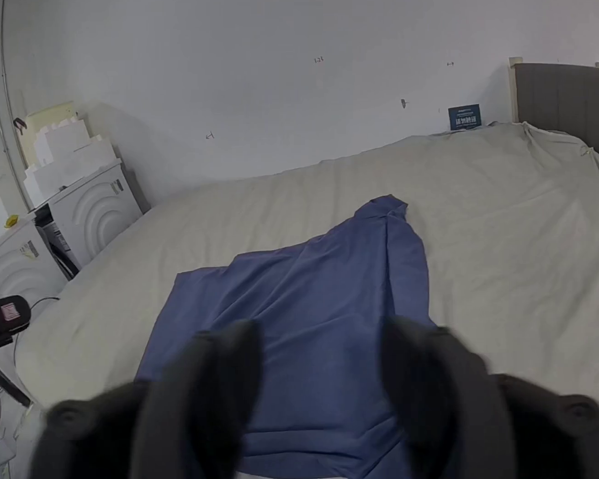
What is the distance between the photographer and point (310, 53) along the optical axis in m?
0.961

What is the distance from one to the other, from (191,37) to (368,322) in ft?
4.629

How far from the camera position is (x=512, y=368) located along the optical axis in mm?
227

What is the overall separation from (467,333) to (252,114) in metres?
1.222

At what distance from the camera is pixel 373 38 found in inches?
34.58

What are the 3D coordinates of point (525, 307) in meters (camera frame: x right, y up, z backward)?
(0.327, -0.114, -0.280)

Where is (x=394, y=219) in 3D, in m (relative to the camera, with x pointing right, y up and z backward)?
(0.198, 0.038, -0.515)

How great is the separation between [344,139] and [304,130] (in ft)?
0.653

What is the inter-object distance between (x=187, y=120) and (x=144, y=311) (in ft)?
3.474

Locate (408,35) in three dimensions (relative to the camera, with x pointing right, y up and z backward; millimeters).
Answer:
(475, 899, -840)

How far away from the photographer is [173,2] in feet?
2.768

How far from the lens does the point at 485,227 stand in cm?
44.2

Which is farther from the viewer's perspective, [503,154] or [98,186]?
[98,186]

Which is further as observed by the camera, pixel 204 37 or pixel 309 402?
pixel 204 37

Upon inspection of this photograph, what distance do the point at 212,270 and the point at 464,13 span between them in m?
1.470

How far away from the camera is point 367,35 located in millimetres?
876

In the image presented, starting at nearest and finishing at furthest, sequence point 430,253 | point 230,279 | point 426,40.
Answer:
point 430,253
point 230,279
point 426,40

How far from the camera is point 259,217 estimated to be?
31.52 inches

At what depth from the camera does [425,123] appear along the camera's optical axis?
1056mm

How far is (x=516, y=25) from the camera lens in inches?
25.66

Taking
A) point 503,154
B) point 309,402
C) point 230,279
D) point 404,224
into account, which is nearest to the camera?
point 309,402

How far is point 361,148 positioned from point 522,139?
2.411ft

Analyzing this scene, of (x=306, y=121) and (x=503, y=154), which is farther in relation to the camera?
(x=306, y=121)
